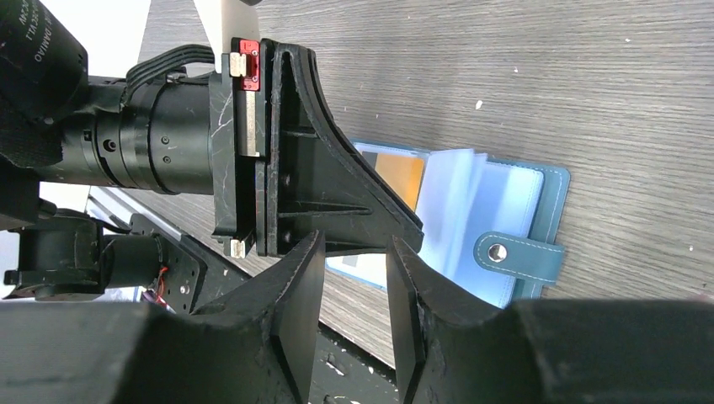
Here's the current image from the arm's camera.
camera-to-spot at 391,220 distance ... 19.1 centimetres.
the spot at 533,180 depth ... 20.2 centimetres.
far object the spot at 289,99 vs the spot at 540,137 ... The spot at 540,137.
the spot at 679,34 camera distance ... 18.0 centimetres.
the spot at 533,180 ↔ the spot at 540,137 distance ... 3.0 centimetres.
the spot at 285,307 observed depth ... 7.8 centimetres.
